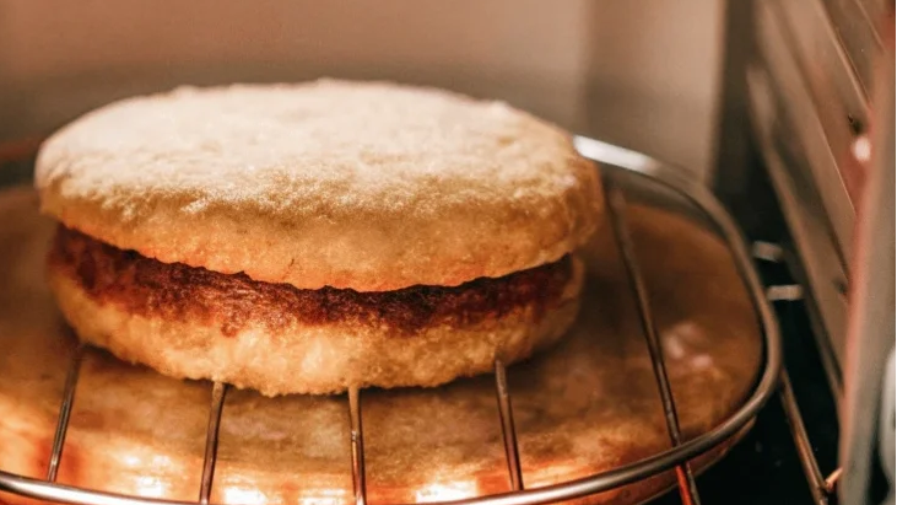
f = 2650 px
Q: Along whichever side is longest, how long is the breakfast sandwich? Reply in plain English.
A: close to 9.7 cm
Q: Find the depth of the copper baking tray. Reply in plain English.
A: Looks like 46.7 cm.
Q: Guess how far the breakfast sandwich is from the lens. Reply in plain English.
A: That's 46.7 cm.
